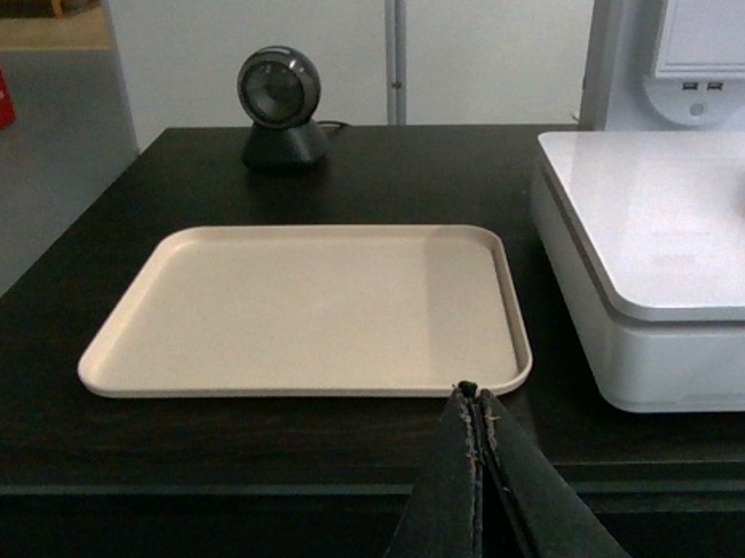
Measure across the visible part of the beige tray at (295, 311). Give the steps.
Actual size: about 30.2 cm
Endpoints: (112, 312), (517, 310)
Size in the image = sqrt((517 - 112)^2 + (312 - 310)^2) = 405 px
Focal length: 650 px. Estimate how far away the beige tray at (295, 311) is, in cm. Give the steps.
Distance = focal length * actual size / size in the image = 650 * 30.2 / 405 = 48.5 cm
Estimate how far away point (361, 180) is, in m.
0.72
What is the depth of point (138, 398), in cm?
42.1
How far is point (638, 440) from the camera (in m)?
0.38
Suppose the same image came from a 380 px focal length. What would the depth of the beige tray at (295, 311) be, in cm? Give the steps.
Distance = focal length * actual size / size in the image = 380 * 30.2 / 405 = 28.3 cm
